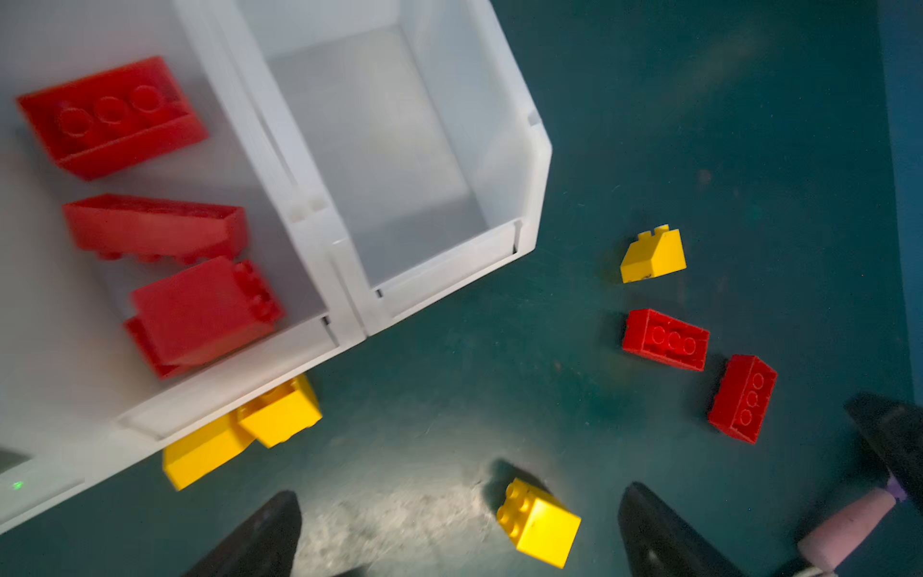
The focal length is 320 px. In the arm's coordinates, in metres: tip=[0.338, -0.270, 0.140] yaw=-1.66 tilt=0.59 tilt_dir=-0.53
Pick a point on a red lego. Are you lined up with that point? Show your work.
Red lego: pixel (113, 119)
Spot straight below the gripper: (398, 409)
Error right in the picture ~ -0.141 m
Error up in the picture ~ 0.144 m
Picture right, in the arm's axes = (cos(yaw), sin(yaw)) = (cos(-1.66), sin(-1.66)) = (-0.089, -0.996)
Picture up, in the arm's axes = (-sin(yaw), cos(yaw)) = (0.996, -0.089)
Move = error right * picture right + error up * picture up = -0.141 * (-0.089, -0.996) + 0.144 * (0.996, -0.089) = (0.156, 0.128) m
Target = tip + move = (0.338, -0.270) + (0.156, 0.128) = (0.494, -0.142) m
Length of the move = sqrt(0.156**2 + 0.128**2) = 0.202 m
Lined up (within 0.02 m)? 0.202 >= 0.02, so no
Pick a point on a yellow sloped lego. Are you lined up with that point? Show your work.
Yellow sloped lego: pixel (540, 525)
Spot straight below the gripper: (398, 409)
Error right in the picture ~ 0.087 m
Error up in the picture ~ -0.068 m
Picture right, in the arm's axes = (cos(yaw), sin(yaw)) = (cos(-1.66), sin(-1.66)) = (-0.089, -0.996)
Picture up, in the arm's axes = (-sin(yaw), cos(yaw)) = (0.996, -0.089)
Move = error right * picture right + error up * picture up = 0.087 * (-0.089, -0.996) + (-0.068) * (0.996, -0.089) = (-0.075, -0.081) m
Target = tip + move = (0.338, -0.270) + (-0.075, -0.081) = (0.263, -0.351) m
Length of the move = sqrt((-0.075)**2 + (-0.081)**2) = 0.110 m
Lined up (within 0.02 m)? 0.110 >= 0.02, so no
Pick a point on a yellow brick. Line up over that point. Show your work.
Yellow brick: pixel (219, 441)
Spot straight below the gripper: (398, 409)
Error right in the picture ~ -0.092 m
Error up in the picture ~ -0.002 m
Picture right, in the arm's axes = (cos(yaw), sin(yaw)) = (cos(-1.66), sin(-1.66)) = (-0.089, -0.996)
Picture up, in the arm's axes = (-sin(yaw), cos(yaw)) = (0.996, -0.089)
Move = error right * picture right + error up * picture up = -0.092 * (-0.089, -0.996) + (-0.002) * (0.996, -0.089) = (0.006, 0.092) m
Target = tip + move = (0.338, -0.270) + (0.006, 0.092) = (0.344, -0.178) m
Length of the move = sqrt(0.006**2 + 0.092**2) = 0.092 m
Lined up already (within 0.02 m)? 0.092 >= 0.02, so no
